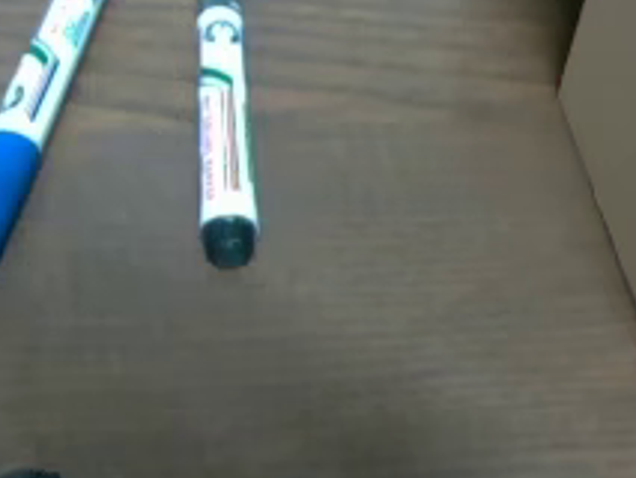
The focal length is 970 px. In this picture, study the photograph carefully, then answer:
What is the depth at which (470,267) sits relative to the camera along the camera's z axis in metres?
0.287

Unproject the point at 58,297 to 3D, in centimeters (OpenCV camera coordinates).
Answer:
(-6.6, 1.5, 27.6)

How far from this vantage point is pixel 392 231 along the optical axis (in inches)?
11.59

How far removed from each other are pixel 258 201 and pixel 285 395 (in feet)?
0.220

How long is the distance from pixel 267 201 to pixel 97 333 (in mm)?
63

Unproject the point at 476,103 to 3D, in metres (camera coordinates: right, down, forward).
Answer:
(0.055, -0.047, 0.333)

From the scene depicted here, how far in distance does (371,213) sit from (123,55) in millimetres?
104

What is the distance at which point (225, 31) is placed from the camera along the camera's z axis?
325mm

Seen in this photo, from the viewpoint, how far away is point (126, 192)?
29.9 centimetres

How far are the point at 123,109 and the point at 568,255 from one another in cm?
14.7

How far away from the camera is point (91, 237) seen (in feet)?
0.946

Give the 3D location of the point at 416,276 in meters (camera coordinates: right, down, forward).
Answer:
(0.029, 0.011, 0.284)

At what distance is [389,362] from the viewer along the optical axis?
26.5 centimetres

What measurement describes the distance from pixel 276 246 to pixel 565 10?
16.5 cm

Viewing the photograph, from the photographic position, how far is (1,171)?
285 millimetres

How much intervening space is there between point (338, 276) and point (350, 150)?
5.1 cm

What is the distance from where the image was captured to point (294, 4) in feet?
1.190

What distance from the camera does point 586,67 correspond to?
0.306m
